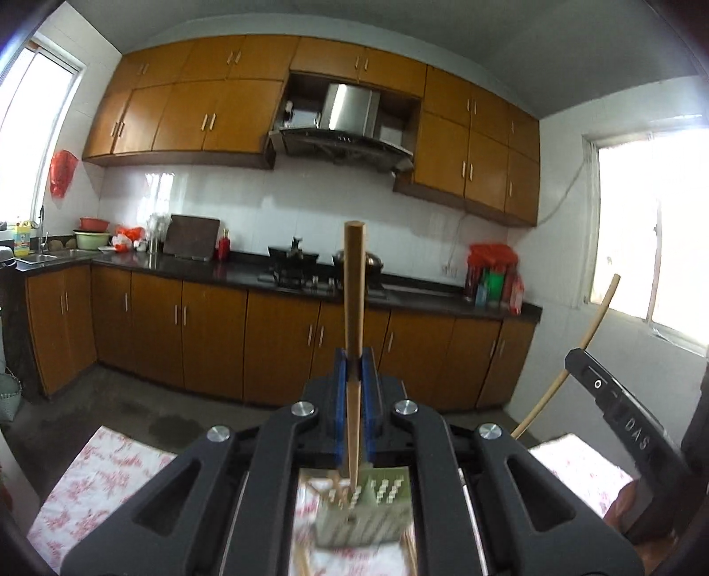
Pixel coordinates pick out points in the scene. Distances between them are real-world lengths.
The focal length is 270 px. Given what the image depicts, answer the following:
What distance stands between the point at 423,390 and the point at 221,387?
3.854ft

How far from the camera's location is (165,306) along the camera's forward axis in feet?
3.896

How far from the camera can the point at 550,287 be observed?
5.002ft

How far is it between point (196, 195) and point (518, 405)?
2778 mm

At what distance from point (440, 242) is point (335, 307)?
1.062m

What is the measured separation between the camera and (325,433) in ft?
0.221

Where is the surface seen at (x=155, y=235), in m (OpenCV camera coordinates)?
(-1.384, -0.376, 1.517)

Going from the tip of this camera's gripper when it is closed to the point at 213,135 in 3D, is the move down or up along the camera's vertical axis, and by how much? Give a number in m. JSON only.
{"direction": "up", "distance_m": 0.927}

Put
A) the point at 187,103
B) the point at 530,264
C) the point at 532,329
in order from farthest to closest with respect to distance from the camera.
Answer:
the point at 530,264 > the point at 532,329 > the point at 187,103

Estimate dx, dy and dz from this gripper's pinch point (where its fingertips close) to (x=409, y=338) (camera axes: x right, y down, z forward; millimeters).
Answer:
(304, 232, 1309)

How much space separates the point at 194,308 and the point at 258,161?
3.122 feet

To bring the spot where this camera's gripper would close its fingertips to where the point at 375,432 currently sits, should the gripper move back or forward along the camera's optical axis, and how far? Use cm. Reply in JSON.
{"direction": "back", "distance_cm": 6.3}

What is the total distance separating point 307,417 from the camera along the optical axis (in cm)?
7.0

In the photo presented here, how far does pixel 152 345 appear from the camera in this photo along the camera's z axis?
1.207 metres

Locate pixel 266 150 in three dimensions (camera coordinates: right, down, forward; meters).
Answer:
(-0.499, -0.798, 1.368)

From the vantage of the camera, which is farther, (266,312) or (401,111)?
(401,111)

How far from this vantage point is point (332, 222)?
5.929 ft

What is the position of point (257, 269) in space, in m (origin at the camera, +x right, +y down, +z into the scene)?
(-0.581, -0.119, 1.587)

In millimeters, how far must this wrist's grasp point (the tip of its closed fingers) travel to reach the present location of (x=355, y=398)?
24

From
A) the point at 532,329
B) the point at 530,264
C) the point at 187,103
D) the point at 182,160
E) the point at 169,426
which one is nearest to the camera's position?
the point at 169,426

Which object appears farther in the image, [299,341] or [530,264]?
[530,264]

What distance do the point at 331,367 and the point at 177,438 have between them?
0.904 meters

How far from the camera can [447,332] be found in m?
1.474

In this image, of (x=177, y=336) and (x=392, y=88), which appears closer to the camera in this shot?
(x=177, y=336)

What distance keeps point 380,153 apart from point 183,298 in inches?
52.52

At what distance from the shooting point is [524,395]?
156.6cm

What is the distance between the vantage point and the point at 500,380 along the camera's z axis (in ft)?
5.319
